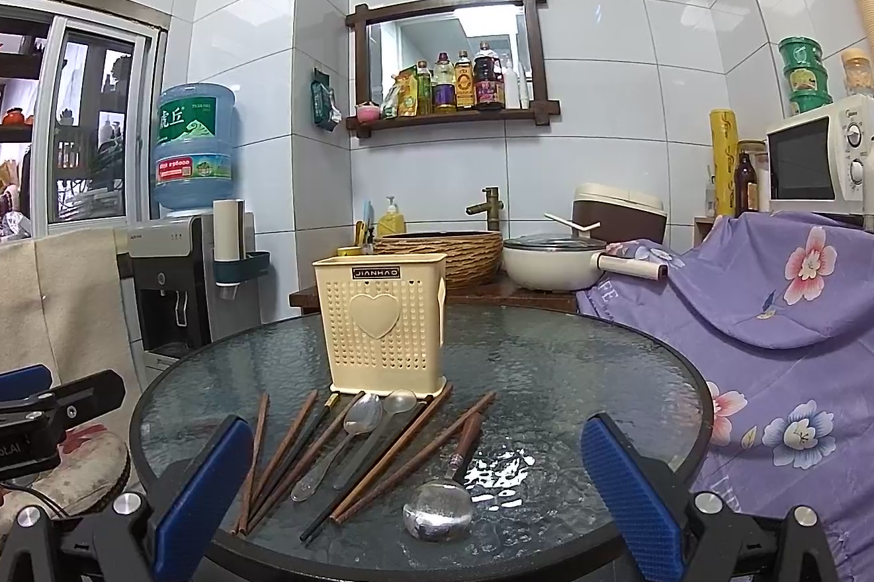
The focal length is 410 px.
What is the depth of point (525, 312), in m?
0.843
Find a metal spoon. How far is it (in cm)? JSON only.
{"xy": [365, 413], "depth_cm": 38.7}
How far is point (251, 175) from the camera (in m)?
1.202
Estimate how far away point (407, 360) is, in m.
0.450
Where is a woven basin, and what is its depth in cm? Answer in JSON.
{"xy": [475, 255], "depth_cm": 107.8}
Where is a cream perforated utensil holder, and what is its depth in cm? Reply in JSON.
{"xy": [383, 305], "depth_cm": 43.7}
